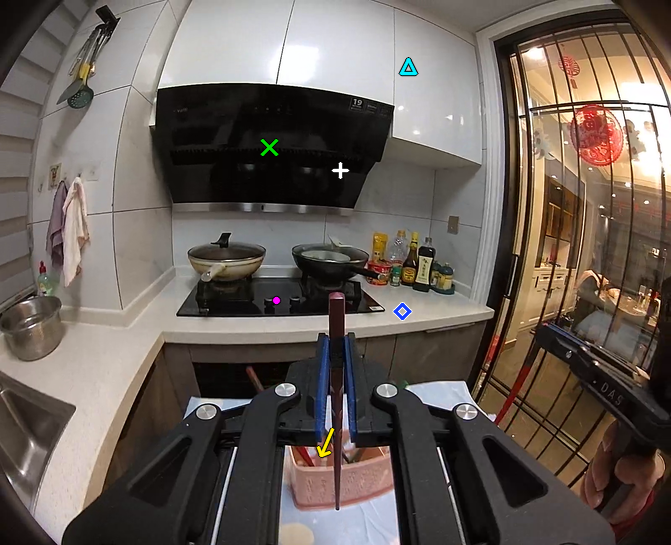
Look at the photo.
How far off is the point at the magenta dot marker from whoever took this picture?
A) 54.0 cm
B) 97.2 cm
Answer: B)
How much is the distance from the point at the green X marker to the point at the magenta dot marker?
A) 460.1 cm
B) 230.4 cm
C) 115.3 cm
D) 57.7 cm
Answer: D)
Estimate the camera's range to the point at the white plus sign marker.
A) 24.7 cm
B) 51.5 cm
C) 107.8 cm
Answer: C)
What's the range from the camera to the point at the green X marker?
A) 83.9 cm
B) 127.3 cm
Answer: A)
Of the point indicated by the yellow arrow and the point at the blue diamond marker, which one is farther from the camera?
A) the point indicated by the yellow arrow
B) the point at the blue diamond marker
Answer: B)
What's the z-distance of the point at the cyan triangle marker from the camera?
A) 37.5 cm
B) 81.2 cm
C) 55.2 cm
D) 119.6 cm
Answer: B)
